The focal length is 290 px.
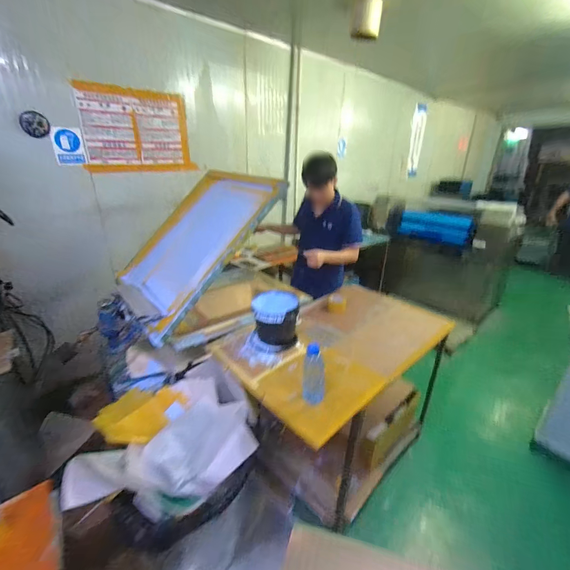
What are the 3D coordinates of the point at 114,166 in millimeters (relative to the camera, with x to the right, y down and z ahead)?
(-1172, -813, 2003)

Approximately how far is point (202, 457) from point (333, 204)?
1465 millimetres

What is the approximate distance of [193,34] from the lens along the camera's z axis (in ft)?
6.459

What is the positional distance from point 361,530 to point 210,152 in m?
2.646

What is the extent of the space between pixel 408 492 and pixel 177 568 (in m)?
1.223

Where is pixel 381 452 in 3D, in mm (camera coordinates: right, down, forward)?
(479, 832, 1454)

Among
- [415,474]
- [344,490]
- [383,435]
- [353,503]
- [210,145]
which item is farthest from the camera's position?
[210,145]

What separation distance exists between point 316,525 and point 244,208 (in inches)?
67.63

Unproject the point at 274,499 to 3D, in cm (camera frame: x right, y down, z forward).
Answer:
(-5.9, 117.6, 160.4)

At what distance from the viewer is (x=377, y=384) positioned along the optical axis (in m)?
1.046

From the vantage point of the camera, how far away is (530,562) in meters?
1.358

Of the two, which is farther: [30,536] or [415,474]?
[415,474]

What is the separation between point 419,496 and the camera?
5.284 ft

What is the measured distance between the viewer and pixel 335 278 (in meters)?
1.992

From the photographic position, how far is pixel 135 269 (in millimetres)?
1751

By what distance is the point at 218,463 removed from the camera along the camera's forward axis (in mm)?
1040

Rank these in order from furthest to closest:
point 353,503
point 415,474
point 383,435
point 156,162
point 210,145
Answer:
point 210,145 → point 156,162 → point 415,474 → point 383,435 → point 353,503

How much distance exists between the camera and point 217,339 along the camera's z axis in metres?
1.356

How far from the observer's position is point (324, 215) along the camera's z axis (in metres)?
1.833

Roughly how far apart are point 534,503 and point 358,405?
127.2 cm

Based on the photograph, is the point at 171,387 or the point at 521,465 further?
the point at 521,465

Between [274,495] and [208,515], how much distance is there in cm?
78.9
